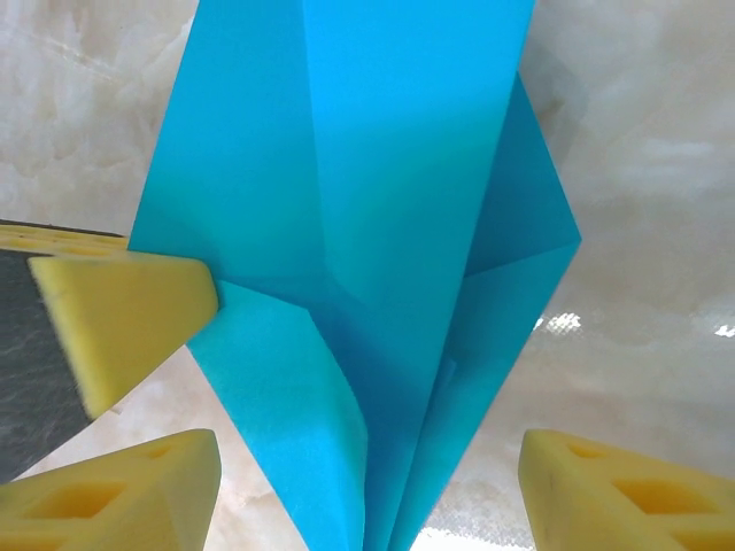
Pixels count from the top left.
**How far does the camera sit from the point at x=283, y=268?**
About 10.0 centimeters

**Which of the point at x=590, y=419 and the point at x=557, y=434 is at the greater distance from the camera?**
The point at x=590, y=419

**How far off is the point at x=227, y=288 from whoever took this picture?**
About 10.3 centimeters

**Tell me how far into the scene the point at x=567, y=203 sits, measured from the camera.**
About 11.8 centimeters

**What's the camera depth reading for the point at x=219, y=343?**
About 10.3 centimeters

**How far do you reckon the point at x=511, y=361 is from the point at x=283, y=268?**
About 6.6 centimeters

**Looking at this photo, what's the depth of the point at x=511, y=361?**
About 12.2 centimeters

